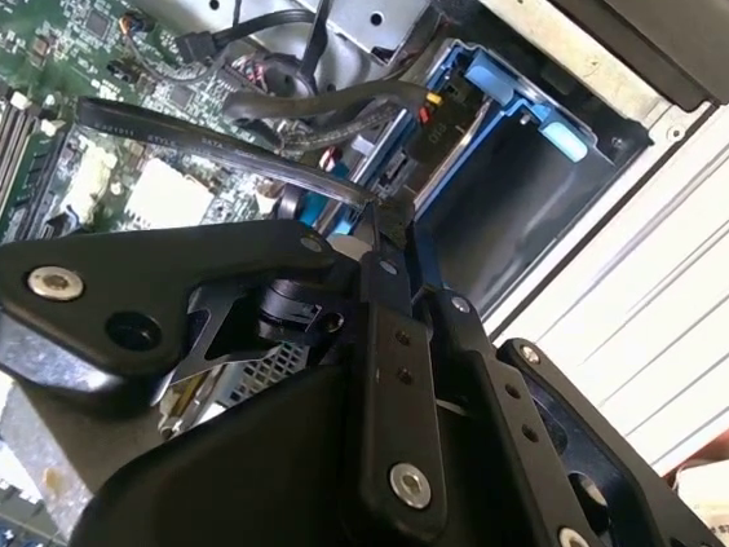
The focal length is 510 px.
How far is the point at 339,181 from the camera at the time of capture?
0.157 m

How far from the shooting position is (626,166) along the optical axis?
0.161m

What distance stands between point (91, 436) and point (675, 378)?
42.1 centimetres

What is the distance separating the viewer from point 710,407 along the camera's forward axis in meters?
0.391

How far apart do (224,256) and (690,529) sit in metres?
0.090

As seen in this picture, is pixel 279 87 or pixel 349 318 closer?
pixel 349 318

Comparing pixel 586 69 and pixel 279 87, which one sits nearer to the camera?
pixel 586 69

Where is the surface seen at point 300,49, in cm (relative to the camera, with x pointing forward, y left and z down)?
(29.7, 3.8, -13.1)

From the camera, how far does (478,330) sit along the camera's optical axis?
0.115m

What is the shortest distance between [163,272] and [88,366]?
2.1cm

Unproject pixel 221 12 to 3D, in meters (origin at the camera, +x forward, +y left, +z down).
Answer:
(0.295, 0.083, -0.153)

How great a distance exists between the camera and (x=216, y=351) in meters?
0.099

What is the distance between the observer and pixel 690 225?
329mm

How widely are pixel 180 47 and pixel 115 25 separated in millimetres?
60

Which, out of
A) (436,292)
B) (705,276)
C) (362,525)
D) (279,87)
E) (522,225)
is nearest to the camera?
(362,525)

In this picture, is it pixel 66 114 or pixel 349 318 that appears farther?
pixel 66 114

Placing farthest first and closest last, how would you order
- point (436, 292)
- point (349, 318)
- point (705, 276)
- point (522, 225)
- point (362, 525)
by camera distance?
point (705, 276) > point (522, 225) > point (436, 292) > point (349, 318) > point (362, 525)

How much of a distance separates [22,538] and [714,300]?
1.585 ft

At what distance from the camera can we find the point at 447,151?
17.6 centimetres

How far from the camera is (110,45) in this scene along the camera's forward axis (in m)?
0.297

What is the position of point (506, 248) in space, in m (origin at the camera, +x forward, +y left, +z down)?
(0.217, -0.060, -0.011)

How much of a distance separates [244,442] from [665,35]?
0.491 feet

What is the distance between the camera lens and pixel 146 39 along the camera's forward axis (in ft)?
0.962
